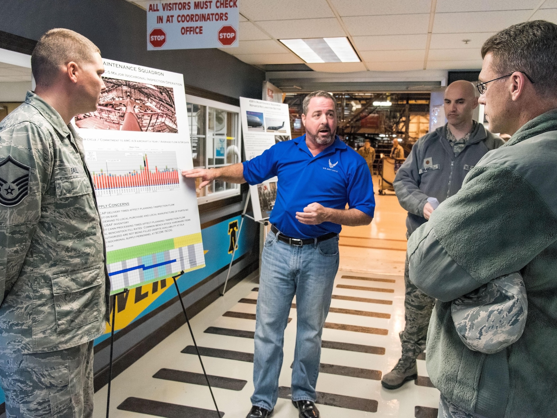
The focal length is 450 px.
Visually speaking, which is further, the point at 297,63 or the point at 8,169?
the point at 297,63

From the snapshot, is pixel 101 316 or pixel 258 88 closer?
pixel 101 316

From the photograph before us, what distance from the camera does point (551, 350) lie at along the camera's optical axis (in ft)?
3.13

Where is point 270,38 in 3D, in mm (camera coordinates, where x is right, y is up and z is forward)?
(-73, 1546, 4039)

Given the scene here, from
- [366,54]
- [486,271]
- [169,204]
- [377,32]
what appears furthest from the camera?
[366,54]

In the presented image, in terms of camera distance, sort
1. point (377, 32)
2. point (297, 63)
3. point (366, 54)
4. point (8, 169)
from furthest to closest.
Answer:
point (297, 63), point (366, 54), point (377, 32), point (8, 169)

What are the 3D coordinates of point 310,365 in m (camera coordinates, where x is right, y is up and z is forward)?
(0.17, -0.84, 2.38)

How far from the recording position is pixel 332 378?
2.99 m

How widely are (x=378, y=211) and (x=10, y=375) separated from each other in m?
9.86

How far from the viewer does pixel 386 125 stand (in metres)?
19.7

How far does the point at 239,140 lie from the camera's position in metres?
5.21

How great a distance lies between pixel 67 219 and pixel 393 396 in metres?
2.28

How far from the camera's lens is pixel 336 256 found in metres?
2.38

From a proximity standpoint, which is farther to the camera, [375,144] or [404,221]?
[375,144]

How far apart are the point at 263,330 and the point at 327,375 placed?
949mm

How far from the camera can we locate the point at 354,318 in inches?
162

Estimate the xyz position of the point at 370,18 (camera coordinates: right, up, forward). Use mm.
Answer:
(691, 1439, 3371)

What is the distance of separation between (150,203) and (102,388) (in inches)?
57.7

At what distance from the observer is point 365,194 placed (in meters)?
2.34

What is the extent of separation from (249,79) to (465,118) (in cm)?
338

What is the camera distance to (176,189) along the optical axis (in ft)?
7.29

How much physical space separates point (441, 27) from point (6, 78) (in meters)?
3.13

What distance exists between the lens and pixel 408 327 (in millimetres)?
2732
